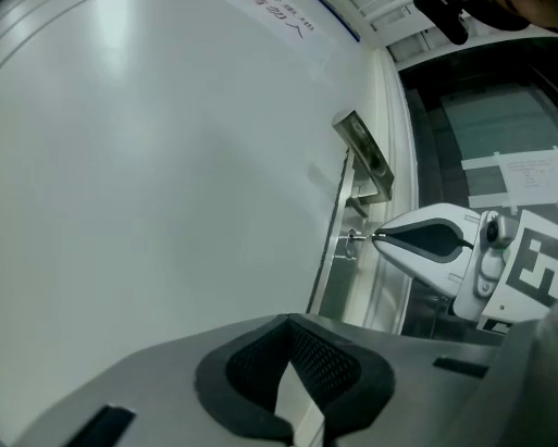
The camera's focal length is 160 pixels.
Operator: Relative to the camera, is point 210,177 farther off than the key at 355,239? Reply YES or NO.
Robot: NO
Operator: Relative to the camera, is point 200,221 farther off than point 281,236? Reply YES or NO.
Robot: NO
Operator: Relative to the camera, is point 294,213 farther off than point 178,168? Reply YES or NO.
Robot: YES
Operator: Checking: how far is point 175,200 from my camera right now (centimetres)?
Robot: approx. 11.3 centimeters
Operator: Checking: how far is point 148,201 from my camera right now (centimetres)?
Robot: approx. 10.2 centimeters
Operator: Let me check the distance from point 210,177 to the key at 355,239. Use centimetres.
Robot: approx. 19.5 centimeters
